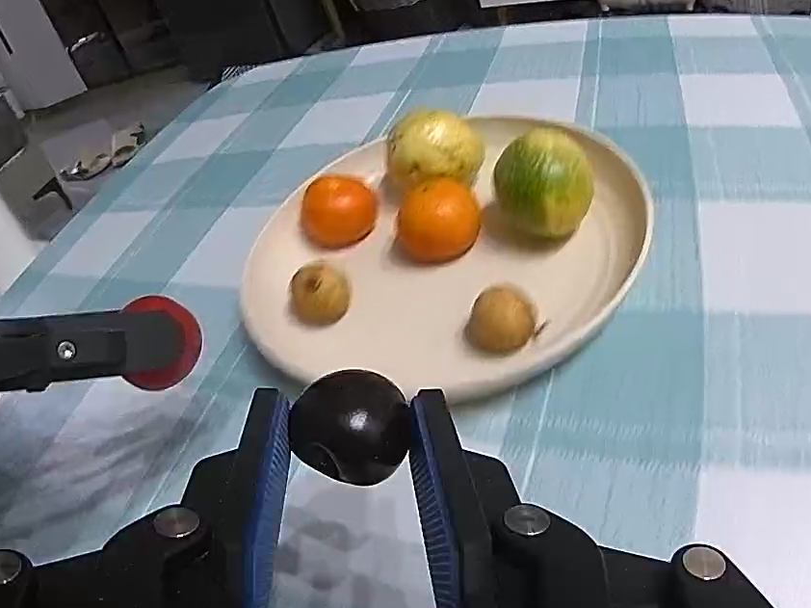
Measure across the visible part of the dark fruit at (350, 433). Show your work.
True size ≈ 2.4 cm
Endpoints: (350, 370), (350, 484)
Size in the image = 484 − 370 = 114 px
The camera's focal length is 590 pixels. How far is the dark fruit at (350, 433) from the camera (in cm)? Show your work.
Distance = focal length × true size / size in the image = 590 × 2.4 / 114 = 12.4 cm
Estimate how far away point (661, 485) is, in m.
0.168
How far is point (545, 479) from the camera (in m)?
0.188
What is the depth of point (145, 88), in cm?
256.3
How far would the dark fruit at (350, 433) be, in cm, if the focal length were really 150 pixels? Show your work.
Distance = focal length × true size / size in the image = 150 × 2.4 / 114 = 3.2 cm
